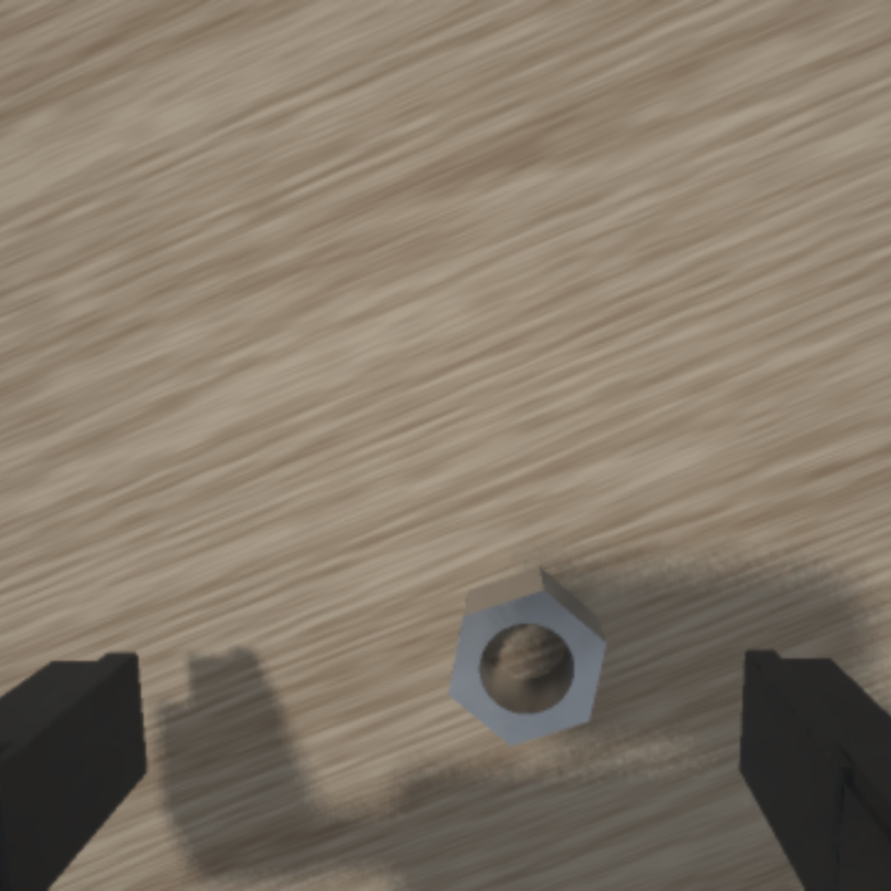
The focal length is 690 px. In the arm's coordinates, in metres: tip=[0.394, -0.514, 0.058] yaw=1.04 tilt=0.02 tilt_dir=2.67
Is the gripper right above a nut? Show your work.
Nut: at (528, 696)
Spot straight below the gripper: (456, 632)
Gap right in the picture ~ 0.014 m
Gap up in the picture ~ -0.009 m
Picture right, in the arm's axes = (cos(yaw), sin(yaw)) = (cos(1.04), sin(1.04)) = (0.506, 0.862)
Picture up, in the arm's axes = (-sin(yaw), cos(yaw)) = (-0.862, 0.506)
Move = gap right * picture right + gap up * picture up = 0.014 * (0.506, 0.862) + (-0.009) * (-0.862, 0.506) = (0.015, 0.008) m
Goal = tip + move = (0.394, -0.514) + (0.015, 0.008) = (0.409, -0.506) m
Length of the move = sqrt(0.015**2 + 0.008**2) = 0.017 m
Lined up (within 0.02 m)? 0.017 < 0.02, so yes
